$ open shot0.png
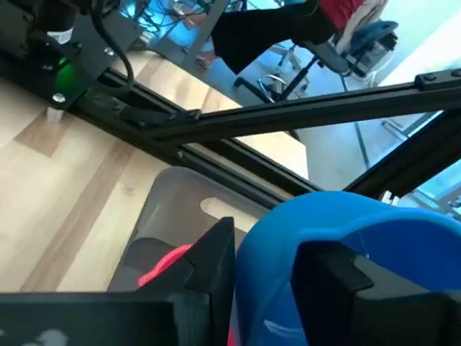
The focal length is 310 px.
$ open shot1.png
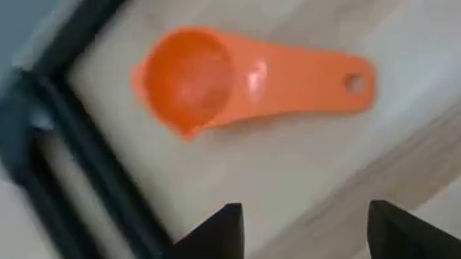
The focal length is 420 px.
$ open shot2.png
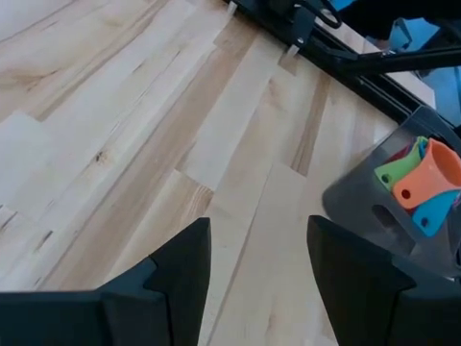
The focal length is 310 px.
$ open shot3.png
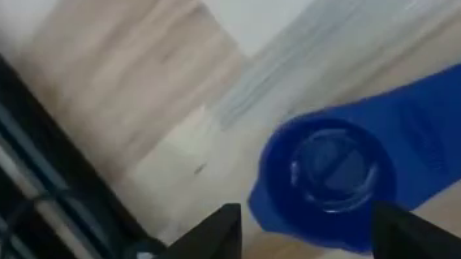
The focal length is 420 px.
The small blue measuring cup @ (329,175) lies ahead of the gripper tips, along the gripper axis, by 5.9 cm.
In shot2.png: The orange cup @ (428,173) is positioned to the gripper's right.
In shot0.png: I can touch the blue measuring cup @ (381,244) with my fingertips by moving 4.2 cm right, 0.3 cm down and 0.3 cm back.
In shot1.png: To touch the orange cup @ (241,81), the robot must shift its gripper 2.4 cm left, 1.1 cm up and 13.3 cm forward.
